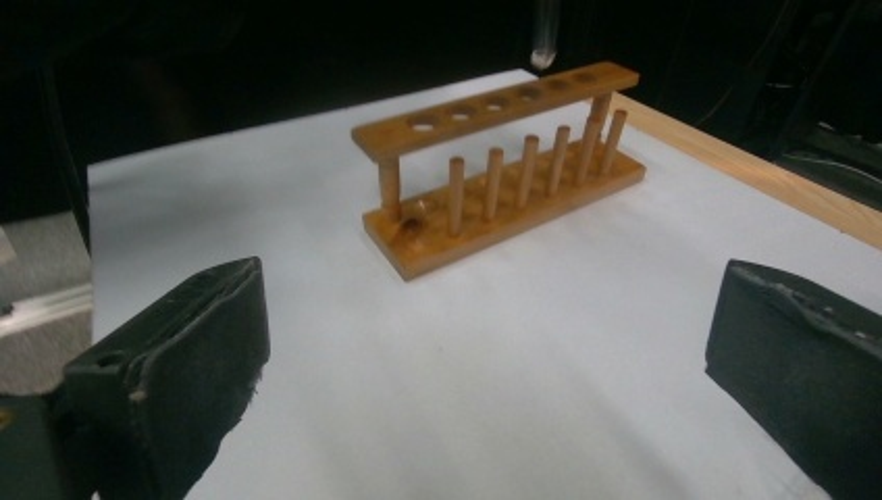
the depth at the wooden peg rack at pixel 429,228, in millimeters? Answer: Around 327 mm.
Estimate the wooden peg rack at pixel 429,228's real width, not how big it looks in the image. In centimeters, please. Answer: Around 10.5 cm across.
